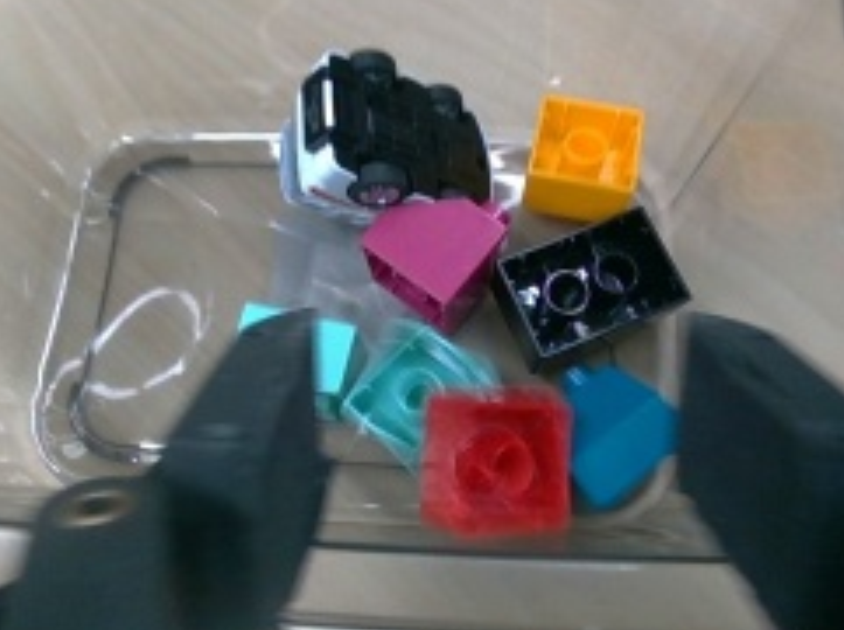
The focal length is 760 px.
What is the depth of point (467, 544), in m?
0.100
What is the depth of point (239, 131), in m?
0.268
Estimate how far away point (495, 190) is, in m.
0.252
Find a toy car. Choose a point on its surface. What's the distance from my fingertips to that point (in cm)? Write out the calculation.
Where the fingertips would meet: pixel (493, 362), depth ≈ 11.2 cm
Toy car: pixel (386, 134), depth ≈ 21.2 cm
Forward = object depth - fingertip depth = 21.2 - 11.2 = 10.0 cm
Right of the fingertips ≈ -2.2 cm
Down from the fingertips ≈ -5.8 cm
Straight-line distance = √(forward² + right² + down²) = √(10.0² + (-2.2)² + (-5.8)²) = 11.8 cm
